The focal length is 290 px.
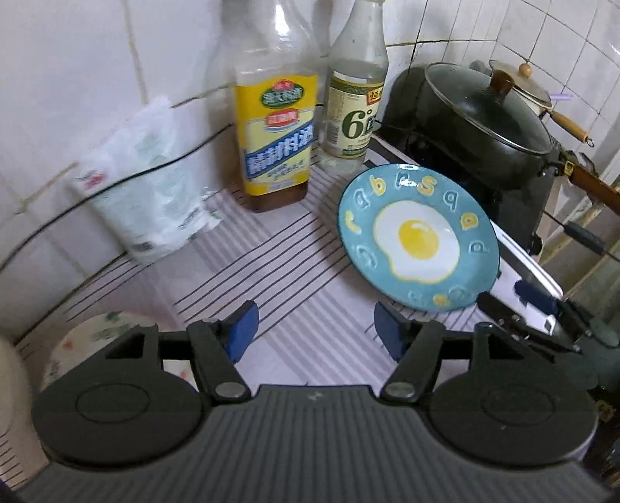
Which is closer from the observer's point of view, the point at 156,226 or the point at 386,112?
the point at 156,226

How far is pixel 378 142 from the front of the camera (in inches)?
17.06

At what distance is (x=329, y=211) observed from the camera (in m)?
0.348

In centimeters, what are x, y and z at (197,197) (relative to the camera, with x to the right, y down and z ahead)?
(-11.6, -4.2, 27.3)

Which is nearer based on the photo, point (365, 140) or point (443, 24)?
point (365, 140)

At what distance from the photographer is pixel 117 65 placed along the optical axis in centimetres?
16.1

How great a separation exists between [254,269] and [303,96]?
0.178 m

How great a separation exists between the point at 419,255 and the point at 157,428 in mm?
315

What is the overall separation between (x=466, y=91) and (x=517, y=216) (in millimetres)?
270

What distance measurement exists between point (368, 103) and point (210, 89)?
6.64 inches

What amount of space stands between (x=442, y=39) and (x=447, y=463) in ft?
2.249

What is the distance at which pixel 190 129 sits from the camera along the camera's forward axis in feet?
0.867

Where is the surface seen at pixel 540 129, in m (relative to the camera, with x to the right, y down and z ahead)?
(0.394, -0.191, 0.357)

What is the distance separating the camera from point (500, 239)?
1.157 feet

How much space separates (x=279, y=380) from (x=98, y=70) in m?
0.310

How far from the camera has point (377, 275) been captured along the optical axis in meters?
0.294

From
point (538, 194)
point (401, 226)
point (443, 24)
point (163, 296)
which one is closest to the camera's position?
point (163, 296)

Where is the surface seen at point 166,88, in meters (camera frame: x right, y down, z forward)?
(-0.132, -0.138, 0.213)

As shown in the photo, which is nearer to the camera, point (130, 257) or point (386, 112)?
point (130, 257)

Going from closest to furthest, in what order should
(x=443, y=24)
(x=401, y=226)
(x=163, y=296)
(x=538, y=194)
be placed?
1. (x=163, y=296)
2. (x=401, y=226)
3. (x=443, y=24)
4. (x=538, y=194)

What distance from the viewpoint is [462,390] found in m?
0.055

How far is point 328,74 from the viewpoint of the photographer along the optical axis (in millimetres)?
281

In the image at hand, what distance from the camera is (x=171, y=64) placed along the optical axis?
19.8 cm
